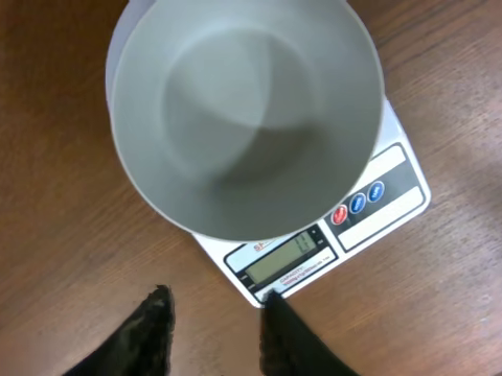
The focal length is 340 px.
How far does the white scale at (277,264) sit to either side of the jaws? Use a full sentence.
Compared with the fingertips, the white scale at (277,264) sits off to the side by 1.6 inches right.
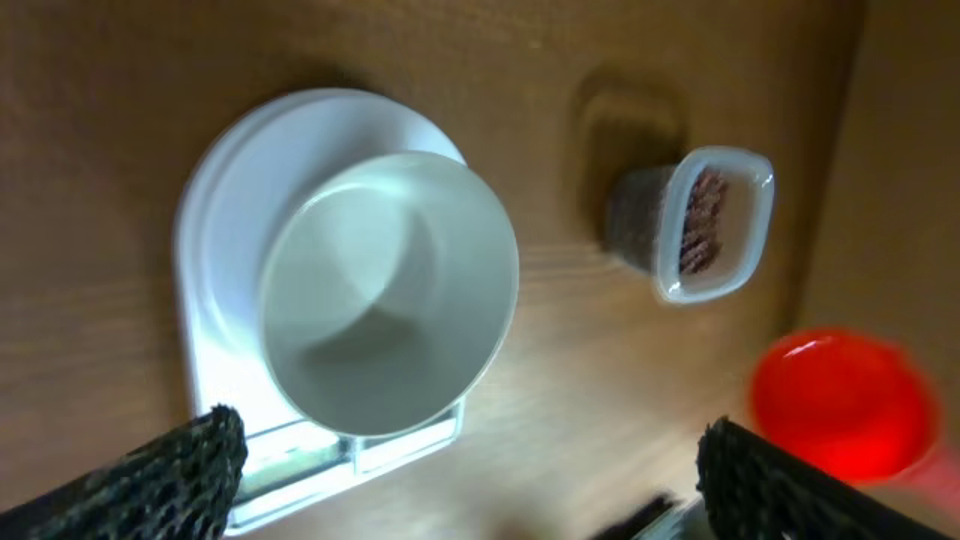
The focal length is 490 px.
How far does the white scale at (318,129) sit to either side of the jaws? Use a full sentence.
Compared with the fingertips, the white scale at (318,129) sits off to the side by 2.7 inches left.
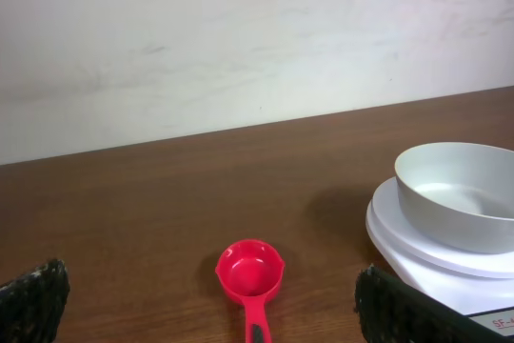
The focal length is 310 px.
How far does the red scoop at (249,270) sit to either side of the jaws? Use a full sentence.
Compared with the fingertips, the red scoop at (249,270) sits off to the side by 1.3 inches right.
